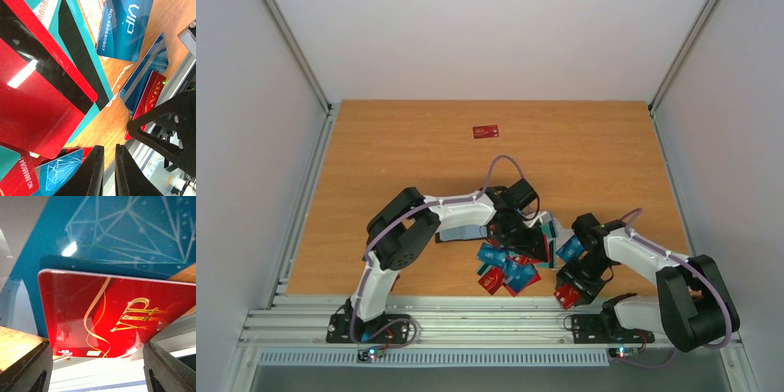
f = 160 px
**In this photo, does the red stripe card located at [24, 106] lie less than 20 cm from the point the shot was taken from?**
Yes

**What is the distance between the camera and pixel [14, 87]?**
7.6 cm

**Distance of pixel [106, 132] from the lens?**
15.2 cm

